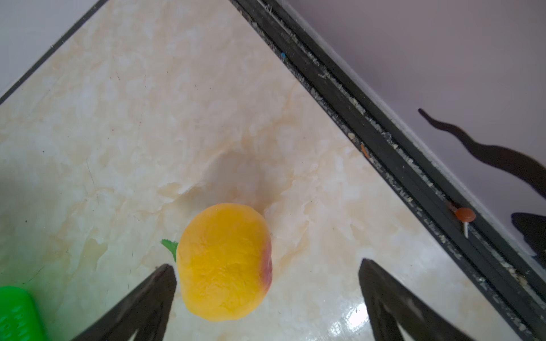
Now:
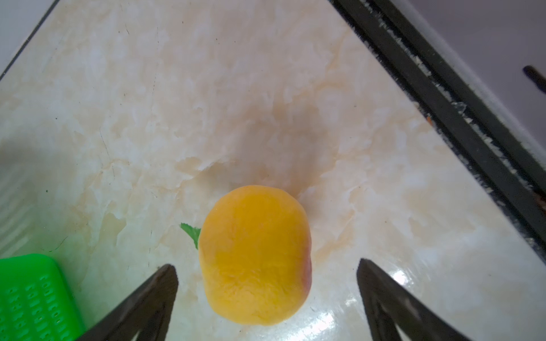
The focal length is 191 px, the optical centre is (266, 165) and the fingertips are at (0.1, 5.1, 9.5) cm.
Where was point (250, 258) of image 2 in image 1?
[218, 258]
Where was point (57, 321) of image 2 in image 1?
out of view
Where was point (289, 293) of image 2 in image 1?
[249, 286]
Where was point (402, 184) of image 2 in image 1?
[343, 197]
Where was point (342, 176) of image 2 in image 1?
[298, 193]
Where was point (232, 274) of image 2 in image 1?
[203, 272]
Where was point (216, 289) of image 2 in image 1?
[191, 287]
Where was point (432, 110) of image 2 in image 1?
[363, 139]
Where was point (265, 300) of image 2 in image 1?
[230, 292]
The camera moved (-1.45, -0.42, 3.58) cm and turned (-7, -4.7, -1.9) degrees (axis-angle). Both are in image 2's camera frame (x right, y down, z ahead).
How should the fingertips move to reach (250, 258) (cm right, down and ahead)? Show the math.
Match in image 1: (218, 258)
Lens distortion: small
Corrected for the turn = (218, 258) rotated by (7, 4.7, 1.9) degrees = (234, 228)
Shift in y = 228 - 258 = -30 px
Pixels from centre = 228 - 165 = 63 px
Depth = (focal length · move down - pixels from centre · move ahead) / shift = (191 · (-0.42) - 63 · 3.58) / (-30) = (-80.22 - 225.54) / (-30) = -305.76 / (-30) = 10.2 cm
Right of the camera ≈ -0.9 cm
Down from the camera ≈ 4.7 cm
From the fingertips = (right, down, depth) - fingertips = (-0.9, 4.7, 10.2) - (0.1, 5.1, 9.5) = (-1.0, -0.4, 0.7) cm
Is that point where the fingertips would close? maybe
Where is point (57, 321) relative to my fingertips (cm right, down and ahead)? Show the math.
Match in image 1: out of view, so can't triangulate
Depth by eye ≈ 18.9 cm
Right of the camera ≈ -20.7 cm
Down from the camera ≈ 14.5 cm
From the fingertips = (right, down, depth) - fingertips = (-20.7, 14.5, 18.9) - (0.1, 5.1, 9.5) = (-20.8, 9.4, 9.4) cm
Is that point where the fingertips would close? no
